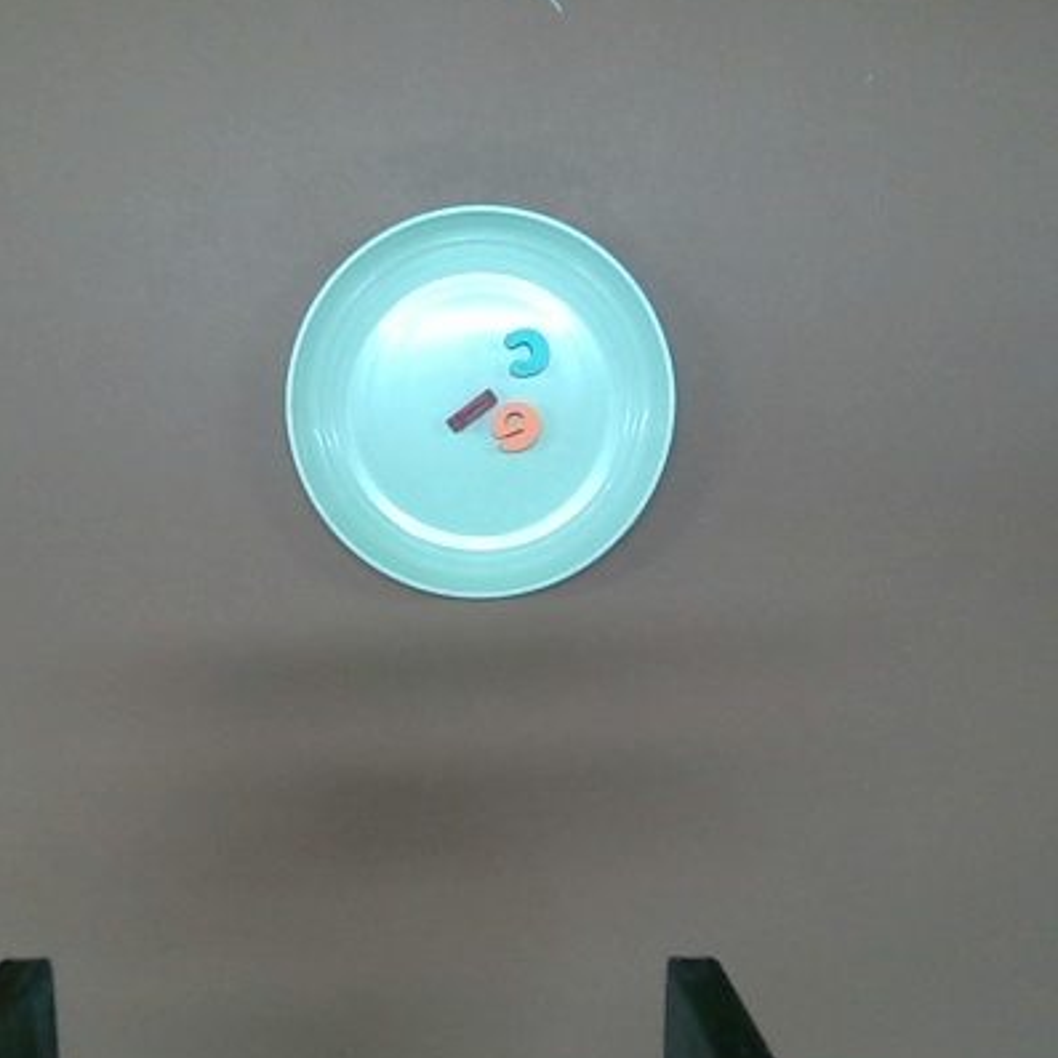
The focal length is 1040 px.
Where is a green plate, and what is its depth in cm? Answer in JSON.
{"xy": [449, 513], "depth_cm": 55.2}
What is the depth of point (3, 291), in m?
0.545
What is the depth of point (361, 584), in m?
0.567
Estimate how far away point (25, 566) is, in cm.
57.0
